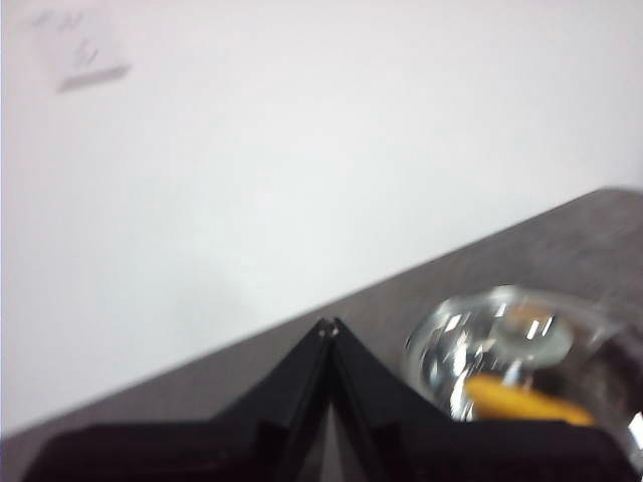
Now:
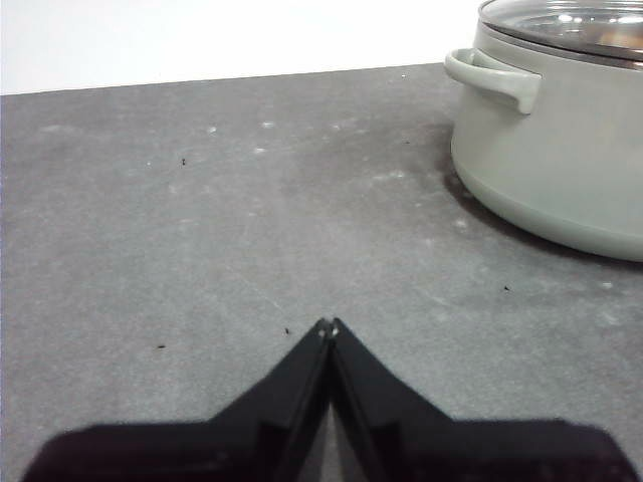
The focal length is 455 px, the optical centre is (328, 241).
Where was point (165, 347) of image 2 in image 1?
out of view
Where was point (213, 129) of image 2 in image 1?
hidden
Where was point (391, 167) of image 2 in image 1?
hidden
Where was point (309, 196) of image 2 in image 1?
out of view
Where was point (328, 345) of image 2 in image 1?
on the gripper
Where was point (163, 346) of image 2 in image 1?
out of view
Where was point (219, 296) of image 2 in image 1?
out of view
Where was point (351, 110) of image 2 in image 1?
hidden
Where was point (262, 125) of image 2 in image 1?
hidden
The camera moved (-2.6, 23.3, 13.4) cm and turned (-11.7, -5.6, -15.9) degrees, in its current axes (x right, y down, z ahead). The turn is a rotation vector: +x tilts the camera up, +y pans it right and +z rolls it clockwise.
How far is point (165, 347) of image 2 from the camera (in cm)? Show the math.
Same point in image 1: out of view, so can't triangulate
Depth ≈ 26.2 cm
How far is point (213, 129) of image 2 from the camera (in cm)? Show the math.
Same point in image 1: hidden, so can't triangulate
Depth ≈ 52.7 cm
